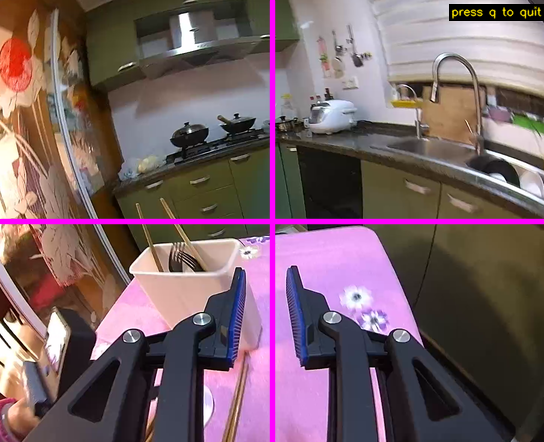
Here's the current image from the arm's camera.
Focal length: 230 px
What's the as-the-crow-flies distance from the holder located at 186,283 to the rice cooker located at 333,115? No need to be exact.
~1.35 m

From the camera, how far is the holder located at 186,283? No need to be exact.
~0.23 m

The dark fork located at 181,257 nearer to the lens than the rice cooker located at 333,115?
Yes

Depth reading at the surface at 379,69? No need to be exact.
~1.12 m

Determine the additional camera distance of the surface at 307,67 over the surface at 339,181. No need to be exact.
~0.53 m

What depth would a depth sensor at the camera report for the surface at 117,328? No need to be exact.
~0.35 m

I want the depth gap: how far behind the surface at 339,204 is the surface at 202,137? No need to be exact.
~0.44 m

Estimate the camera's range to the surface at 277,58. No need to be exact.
~1.90 m

